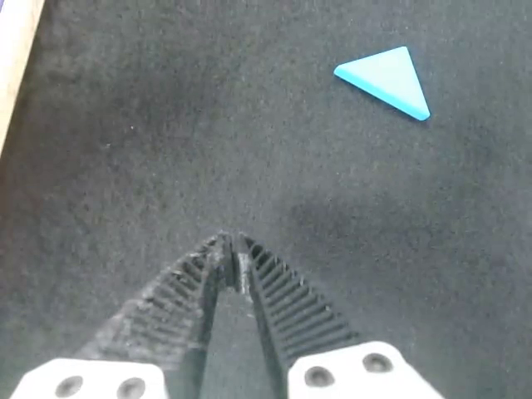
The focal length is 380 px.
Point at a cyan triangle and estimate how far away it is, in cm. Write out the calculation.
Pixel: (387, 78)
Endpoints: (379, 98), (406, 47)
Span in the image = sqrt((406 - 379)^2 + (98 - 47)^2) = 58 px
True span ≈ 2.6 cm
Depth = focal length * true span / span in the image = 380 * 2.6 / 58 = 17.0 cm
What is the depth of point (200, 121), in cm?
17.4
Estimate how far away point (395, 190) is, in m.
0.181
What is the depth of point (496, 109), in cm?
19.0
